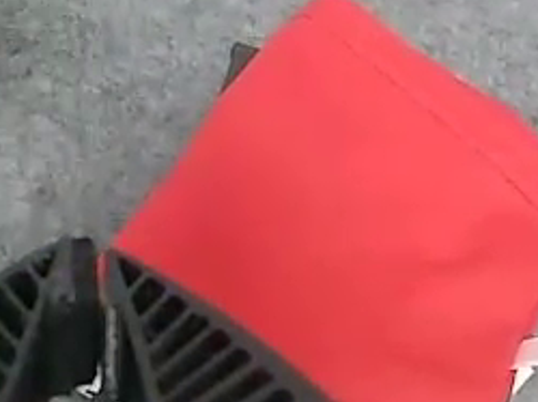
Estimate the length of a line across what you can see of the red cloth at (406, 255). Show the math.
True size ≈ 13.4 cm
Edge pixels: (218, 101), (517, 345)
Size in pixels = sqrt((517 - 218)^2 + (345 - 101)^2) = 386 px
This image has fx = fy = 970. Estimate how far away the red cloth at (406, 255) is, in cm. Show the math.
Depth = focal length * true size / size in pixels = 970 * 13.4 / 386 = 33.7 cm
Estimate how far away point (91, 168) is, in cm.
38.4
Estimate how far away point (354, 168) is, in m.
0.356
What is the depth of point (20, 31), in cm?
40.2
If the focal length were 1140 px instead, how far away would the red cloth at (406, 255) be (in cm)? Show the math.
Depth = focal length * true size / size in pixels = 1140 * 13.4 / 386 = 39.6 cm
